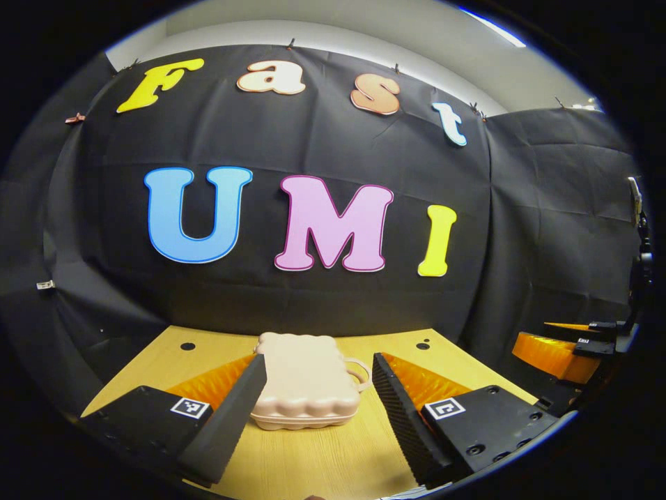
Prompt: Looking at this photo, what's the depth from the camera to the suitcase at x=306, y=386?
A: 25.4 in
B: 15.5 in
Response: B

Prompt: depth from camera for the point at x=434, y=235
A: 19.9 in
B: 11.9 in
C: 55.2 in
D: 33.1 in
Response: D

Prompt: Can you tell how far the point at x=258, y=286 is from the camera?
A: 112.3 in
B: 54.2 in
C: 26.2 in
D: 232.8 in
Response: C

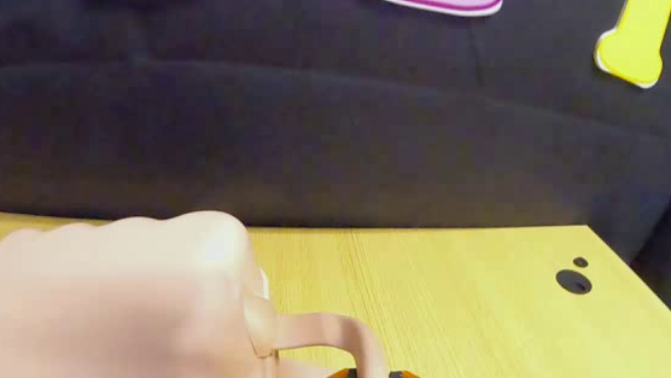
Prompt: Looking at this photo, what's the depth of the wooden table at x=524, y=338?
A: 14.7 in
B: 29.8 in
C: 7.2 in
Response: A

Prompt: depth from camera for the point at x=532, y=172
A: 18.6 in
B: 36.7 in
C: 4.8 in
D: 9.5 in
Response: A

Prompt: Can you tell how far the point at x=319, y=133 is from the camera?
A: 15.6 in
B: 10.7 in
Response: A

